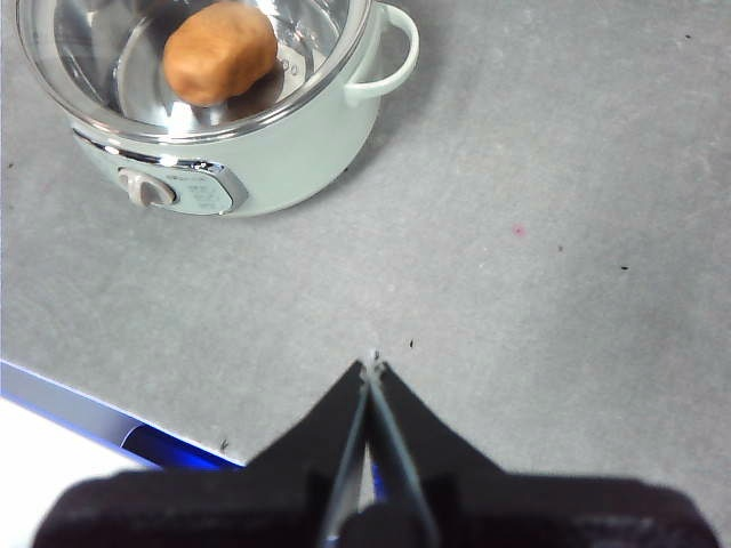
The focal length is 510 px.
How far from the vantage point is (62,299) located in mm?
431

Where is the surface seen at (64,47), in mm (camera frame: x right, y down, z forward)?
(-220, -160, 366)

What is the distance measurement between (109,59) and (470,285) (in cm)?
35.0

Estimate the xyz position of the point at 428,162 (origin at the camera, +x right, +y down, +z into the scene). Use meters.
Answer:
(0.049, -0.099, 0.463)

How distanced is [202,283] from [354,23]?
0.778 ft

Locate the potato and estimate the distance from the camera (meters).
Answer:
(218, 54), 0.366 meters

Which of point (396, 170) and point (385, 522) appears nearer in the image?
point (385, 522)

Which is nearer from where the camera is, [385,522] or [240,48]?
[385,522]

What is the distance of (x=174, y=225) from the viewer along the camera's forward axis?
17.70 inches

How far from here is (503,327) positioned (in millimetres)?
419

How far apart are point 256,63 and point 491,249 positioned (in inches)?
9.42

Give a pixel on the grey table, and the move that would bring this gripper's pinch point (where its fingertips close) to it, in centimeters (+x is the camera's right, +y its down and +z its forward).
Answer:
(538,263), offset (13.7, -3.7, 31.1)

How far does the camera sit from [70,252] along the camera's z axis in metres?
0.443

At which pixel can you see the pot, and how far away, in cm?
(268, 160), 35.3 cm

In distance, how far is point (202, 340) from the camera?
1.379 ft

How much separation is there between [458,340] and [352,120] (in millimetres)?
192

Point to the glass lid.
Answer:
(102, 58)

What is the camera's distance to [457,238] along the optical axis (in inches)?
17.41

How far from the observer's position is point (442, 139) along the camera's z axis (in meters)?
0.469

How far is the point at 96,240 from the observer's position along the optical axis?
1.463ft

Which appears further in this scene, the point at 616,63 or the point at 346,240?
the point at 616,63
